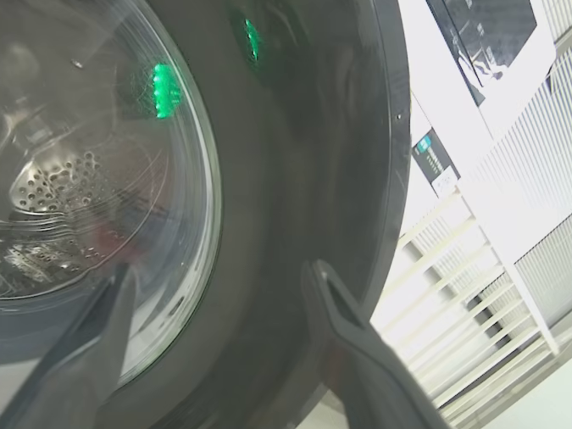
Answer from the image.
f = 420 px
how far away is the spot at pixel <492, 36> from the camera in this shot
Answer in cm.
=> approximately 33.1 centimeters
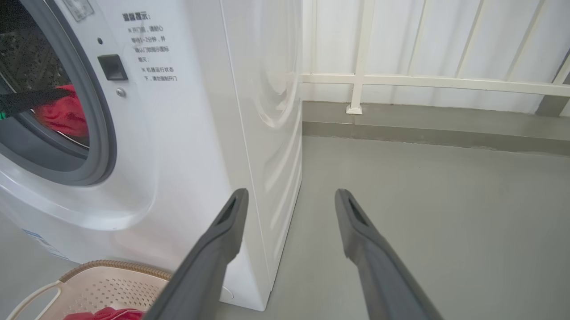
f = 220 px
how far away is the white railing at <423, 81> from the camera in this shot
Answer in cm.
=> approximately 82.8 centimeters
